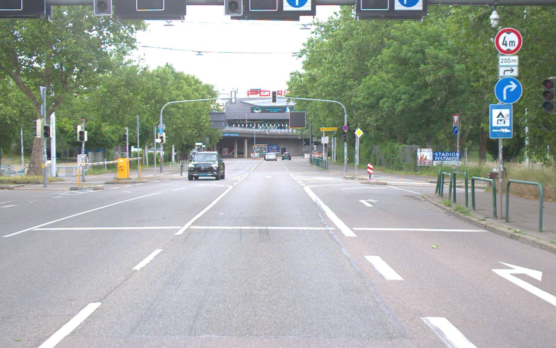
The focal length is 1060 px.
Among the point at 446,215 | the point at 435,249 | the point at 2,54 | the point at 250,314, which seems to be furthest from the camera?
the point at 2,54

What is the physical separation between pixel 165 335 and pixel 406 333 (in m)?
2.04

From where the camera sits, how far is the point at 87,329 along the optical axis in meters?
9.04

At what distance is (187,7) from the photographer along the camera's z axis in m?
26.7

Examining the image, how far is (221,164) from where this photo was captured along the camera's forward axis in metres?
61.4

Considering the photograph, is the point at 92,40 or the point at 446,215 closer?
the point at 446,215

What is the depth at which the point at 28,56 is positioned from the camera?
60290mm

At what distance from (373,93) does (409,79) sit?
4.01m

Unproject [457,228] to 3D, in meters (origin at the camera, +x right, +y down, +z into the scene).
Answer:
(3.79, 1.14, 22.33)

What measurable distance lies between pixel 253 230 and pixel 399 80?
6025 centimetres

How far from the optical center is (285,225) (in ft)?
73.3

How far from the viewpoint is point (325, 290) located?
11.9 meters

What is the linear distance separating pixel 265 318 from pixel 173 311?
3.11ft

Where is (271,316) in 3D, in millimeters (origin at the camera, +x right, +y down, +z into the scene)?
(-57, 1322, 9929)

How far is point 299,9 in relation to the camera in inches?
1049

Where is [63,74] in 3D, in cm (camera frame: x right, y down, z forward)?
(-1180, -545, 5831)

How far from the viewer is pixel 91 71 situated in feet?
205

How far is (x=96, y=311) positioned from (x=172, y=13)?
57.3ft

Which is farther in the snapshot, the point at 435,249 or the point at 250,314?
the point at 435,249

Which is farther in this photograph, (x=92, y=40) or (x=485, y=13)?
(x=92, y=40)

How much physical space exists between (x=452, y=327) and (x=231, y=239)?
991cm

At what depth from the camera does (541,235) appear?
19111mm

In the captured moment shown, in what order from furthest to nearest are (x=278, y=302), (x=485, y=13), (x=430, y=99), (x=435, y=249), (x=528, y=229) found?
(x=430, y=99)
(x=485, y=13)
(x=528, y=229)
(x=435, y=249)
(x=278, y=302)
